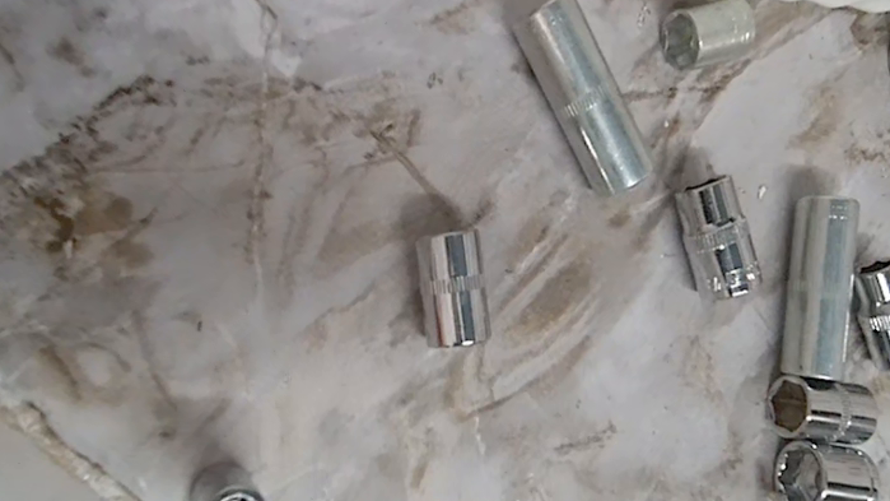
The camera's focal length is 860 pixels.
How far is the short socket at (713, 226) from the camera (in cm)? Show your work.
True size ≈ 2.9 cm
Opposite edges: (701, 184), (734, 298)
Size in pixels = √((734 − 701)² + (298 − 184)²) = 119 px
Distance from the camera = focal length × true size ÷ size in pixels = 860 × 2.9 ÷ 119 = 21.0 cm
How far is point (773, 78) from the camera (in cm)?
24.7
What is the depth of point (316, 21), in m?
0.200
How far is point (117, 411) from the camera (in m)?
0.185
